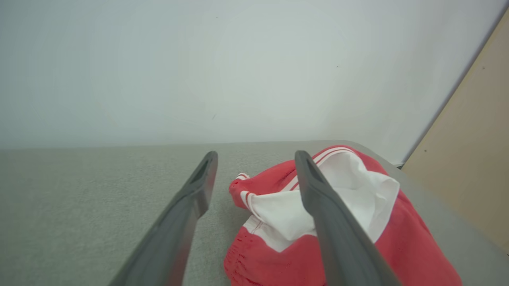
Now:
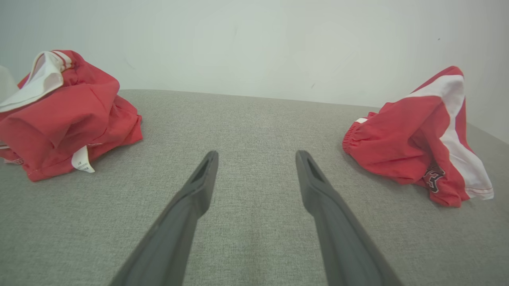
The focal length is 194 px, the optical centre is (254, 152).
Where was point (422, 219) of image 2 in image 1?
out of view
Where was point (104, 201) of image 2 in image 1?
out of view
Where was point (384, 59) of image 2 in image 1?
[285, 91]
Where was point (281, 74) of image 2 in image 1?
[169, 106]
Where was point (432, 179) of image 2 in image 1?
out of view
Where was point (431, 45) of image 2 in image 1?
[327, 77]
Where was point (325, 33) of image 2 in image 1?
[218, 60]
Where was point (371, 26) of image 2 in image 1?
[269, 56]
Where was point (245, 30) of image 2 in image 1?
[105, 50]
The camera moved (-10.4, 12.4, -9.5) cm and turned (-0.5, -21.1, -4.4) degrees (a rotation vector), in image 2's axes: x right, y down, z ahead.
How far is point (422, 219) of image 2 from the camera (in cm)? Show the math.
Match in image 1: out of view, so can't triangulate
Depth by eye ≈ 22.1 cm
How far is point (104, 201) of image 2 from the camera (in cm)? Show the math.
Match in image 1: out of view, so can't triangulate
Depth by eye ≈ 19.8 cm
